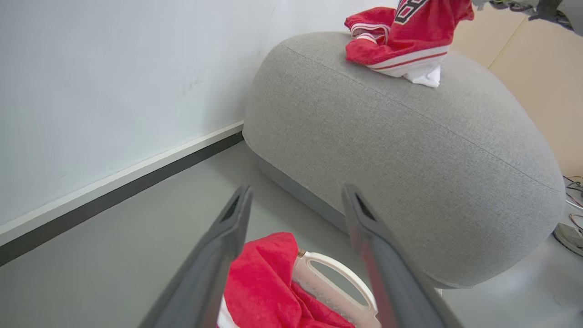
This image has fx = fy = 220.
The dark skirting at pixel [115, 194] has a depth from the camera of 0.423 meters.
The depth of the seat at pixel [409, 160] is 0.329 meters.
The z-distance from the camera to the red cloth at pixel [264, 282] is 0.268 meters.
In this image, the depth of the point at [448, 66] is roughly 0.434 meters.
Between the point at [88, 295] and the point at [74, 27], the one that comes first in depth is the point at [74, 27].
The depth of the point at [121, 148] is 0.392 meters.
